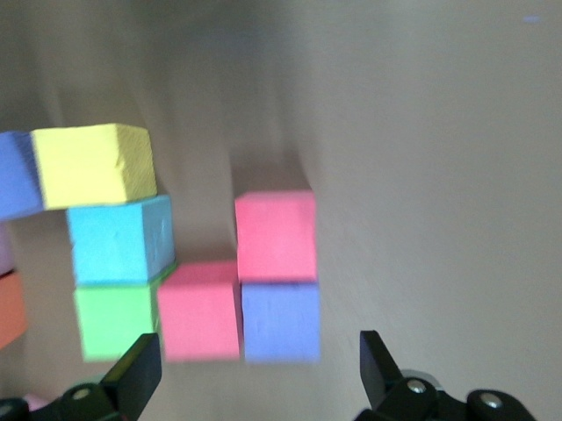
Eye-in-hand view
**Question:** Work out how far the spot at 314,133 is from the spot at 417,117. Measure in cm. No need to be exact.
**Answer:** 9 centimetres

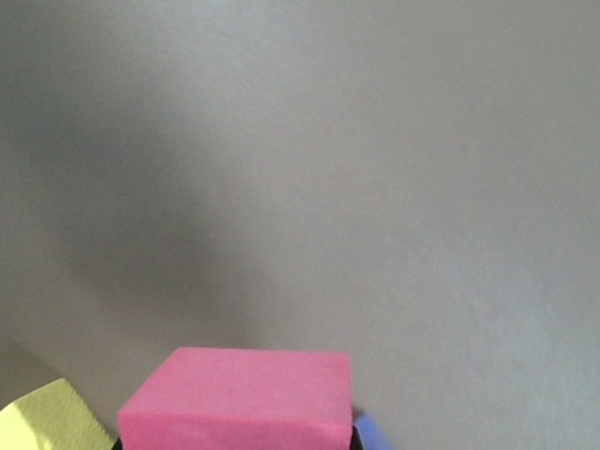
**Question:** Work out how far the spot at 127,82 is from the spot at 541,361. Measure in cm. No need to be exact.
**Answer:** 30 centimetres

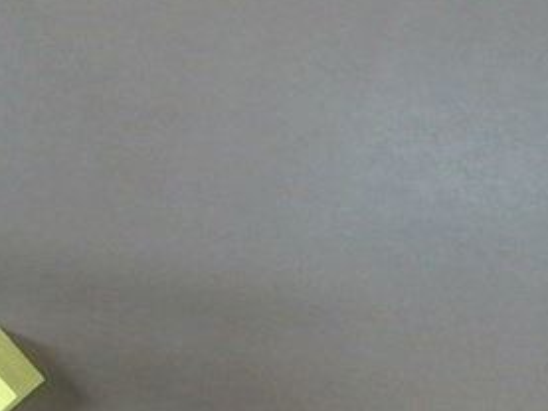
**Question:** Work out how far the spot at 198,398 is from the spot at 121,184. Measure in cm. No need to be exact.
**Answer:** 19 centimetres

